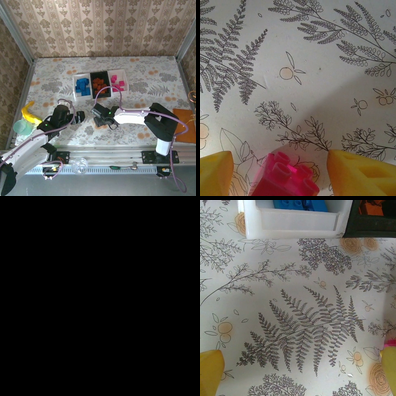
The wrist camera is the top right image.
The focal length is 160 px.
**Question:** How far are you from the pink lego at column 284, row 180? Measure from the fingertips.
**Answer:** About 20 mm from the pink lego at column 284, row 180.

